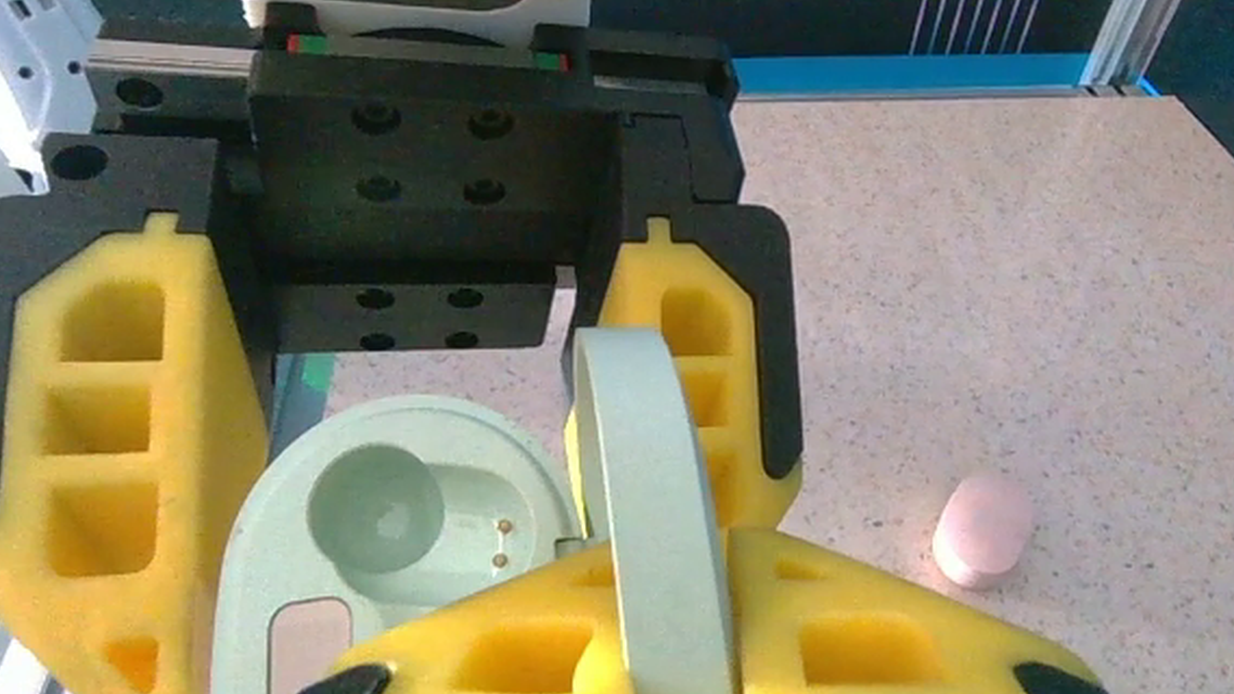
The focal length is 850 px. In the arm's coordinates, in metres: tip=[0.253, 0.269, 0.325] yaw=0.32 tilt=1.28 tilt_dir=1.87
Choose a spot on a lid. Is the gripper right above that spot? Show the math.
Lid: at (638, 489)
Spot straight below the gripper: (696, 573)
Gap right in the picture ≈ -0.007 m
Gap up in the picture ≈ -0.006 m (measured in the arm's xy plane; from this camera angle, the point appears above the landing spot)
Picture right, in the arm's axes = (cos(yaw), sin(yaw)) = (cos(0.32), sin(0.32)) = (0.949, 0.315)
Picture up, in the arm's axes = (-sin(yaw), cos(yaw)) = (-0.315, 0.949)
Move = gap right × picture right + gap up × picture up = -0.007 × (0.949, 0.315) + (-0.006) × (-0.315, 0.949) = (-0.005, -0.008) m
Target = tip + move = (0.253, 0.269) + (-0.005, -0.008) = (0.248, 0.261) m
Length of the move = √((-0.005)² + (-0.008)²) = 0.009 m
Lined up (within 0.02 m)? 0.009 < 0.02, so yes
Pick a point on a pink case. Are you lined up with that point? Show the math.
Pink case: at (981, 528)
Spot straight below the gripper: (696, 573)
Gap right in the picture ≈ 0.168 m
Gap up in the picture ≈ 0.174 m
Picture right, in the arm's axes = (cos(yaw), sin(yaw)) = (cos(0.32), sin(0.32)) = (0.949, 0.315)
Picture up, in the arm's axes = (-sin(yaw), cos(yaw)) = (-0.315, 0.949)
Move = gap right × picture right + gap up × picture up = 0.168 × (0.949, 0.315) + 0.174 × (-0.315, 0.949) = (0.105, 0.218) m
Target = tip + move = (0.253, 0.269) + (0.105, 0.218) = (0.358, 0.487) m
Length of the move = √(0.105² + 0.218²) = 0.242 m
Lined up (within 0.02 m)? 0.242 ≥ 0.02, so no
